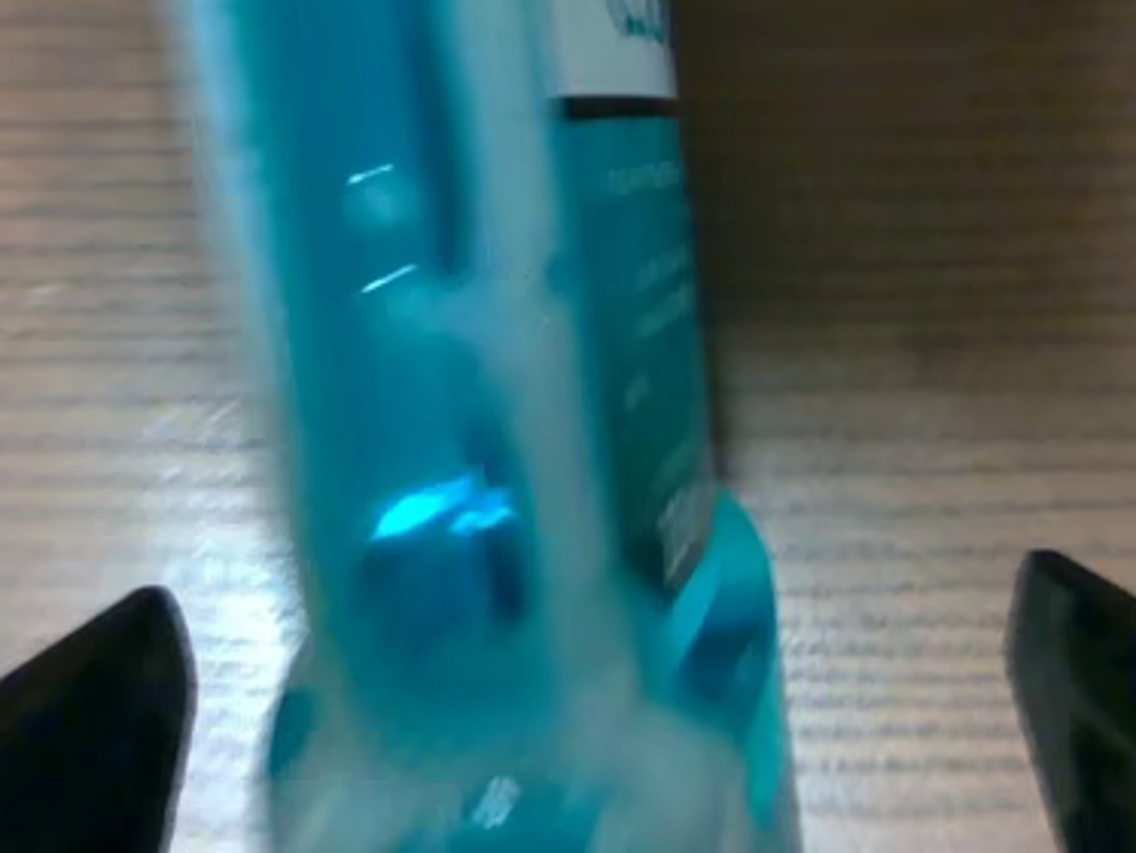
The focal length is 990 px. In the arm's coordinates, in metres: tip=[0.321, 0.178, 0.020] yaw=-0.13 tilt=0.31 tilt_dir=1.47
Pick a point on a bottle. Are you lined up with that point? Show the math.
Bottle: at (531, 705)
Going straight down, the gripper lands at: (575, 542)
Error right in the image: about -0.001 m
Error up in the image: about 0.016 m, after correcting for the viewing angle (in raw pixels, the point is below the landing spot)
Image right, in the arm's axes = (cos(yaw), sin(yaw)) = (cos(-0.13), sin(-0.13)) = (0.992, -0.130)
Image up, in the arm's axes = (-sin(yaw), cos(yaw)) = (0.130, 0.992)
Move = error right * image right + error up * image up = -0.001 * (0.992, -0.130) + 0.016 * (0.130, 0.992) = (0.001, 0.016) m
Target = tip + move = (0.321, 0.178) + (0.001, 0.016) = (0.322, 0.194) m
Distance to move = sqrt(0.001^2 + 0.016^2) = 0.016 m
Lined up (within 0.02 m)? 0.016 < 0.02, so yes
